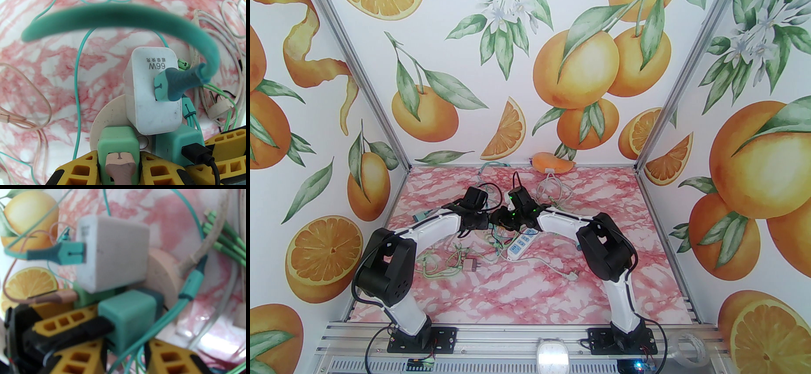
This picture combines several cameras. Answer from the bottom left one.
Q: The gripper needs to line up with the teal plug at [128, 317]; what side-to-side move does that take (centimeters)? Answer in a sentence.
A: The left/right displacement of the teal plug at [128, 317] relative to the tool tip is 0.1 cm to the left.
